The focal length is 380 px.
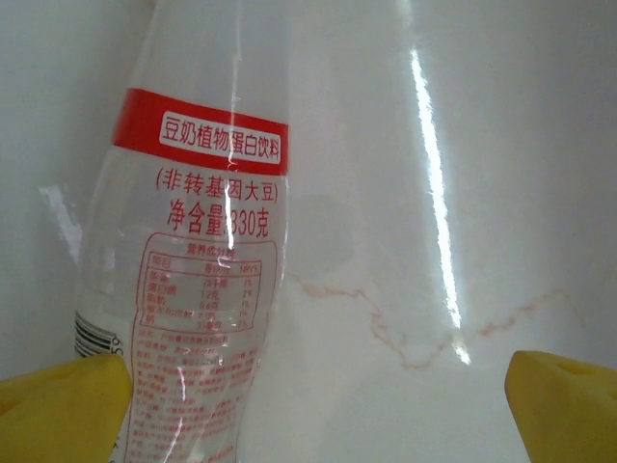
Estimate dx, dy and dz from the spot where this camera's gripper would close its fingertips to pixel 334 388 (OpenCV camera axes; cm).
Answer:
(0.9, 3.1, 6.6)

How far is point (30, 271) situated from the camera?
126 mm

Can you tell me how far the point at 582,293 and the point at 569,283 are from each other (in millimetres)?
11

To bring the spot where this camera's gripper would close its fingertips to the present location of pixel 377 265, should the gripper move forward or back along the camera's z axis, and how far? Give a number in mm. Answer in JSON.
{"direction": "forward", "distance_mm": 62}

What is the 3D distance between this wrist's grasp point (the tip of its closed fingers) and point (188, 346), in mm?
35

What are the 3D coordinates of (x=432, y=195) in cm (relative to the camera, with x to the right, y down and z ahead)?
(5.1, -1.5, 15.6)

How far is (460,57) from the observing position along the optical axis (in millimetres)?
148

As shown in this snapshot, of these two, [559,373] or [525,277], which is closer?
[559,373]

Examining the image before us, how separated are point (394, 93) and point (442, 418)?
0.481ft

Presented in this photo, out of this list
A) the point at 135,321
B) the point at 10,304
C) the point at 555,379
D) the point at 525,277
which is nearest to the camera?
the point at 555,379

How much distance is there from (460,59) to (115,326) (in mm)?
152

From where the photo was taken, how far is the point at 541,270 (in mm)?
175

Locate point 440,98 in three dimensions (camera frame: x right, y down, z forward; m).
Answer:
(0.052, -0.052, 0.149)

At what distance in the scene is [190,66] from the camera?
105 millimetres

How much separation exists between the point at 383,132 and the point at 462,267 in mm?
69

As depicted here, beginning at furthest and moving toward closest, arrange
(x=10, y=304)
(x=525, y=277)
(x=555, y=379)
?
(x=525, y=277) → (x=10, y=304) → (x=555, y=379)

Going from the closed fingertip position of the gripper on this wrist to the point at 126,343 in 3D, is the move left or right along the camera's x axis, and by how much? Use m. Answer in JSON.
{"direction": "left", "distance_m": 0.048}

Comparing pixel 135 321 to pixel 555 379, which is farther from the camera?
pixel 135 321

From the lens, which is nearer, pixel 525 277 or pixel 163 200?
pixel 163 200

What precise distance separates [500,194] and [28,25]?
0.595 ft

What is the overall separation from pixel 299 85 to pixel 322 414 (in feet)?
0.433

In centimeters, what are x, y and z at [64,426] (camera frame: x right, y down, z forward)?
(-4.7, 3.8, 7.3)

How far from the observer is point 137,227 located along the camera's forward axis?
0.098m

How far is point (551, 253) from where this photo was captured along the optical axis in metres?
0.175

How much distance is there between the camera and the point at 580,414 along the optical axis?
69mm

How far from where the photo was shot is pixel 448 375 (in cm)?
17.2

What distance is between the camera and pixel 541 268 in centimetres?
17.5
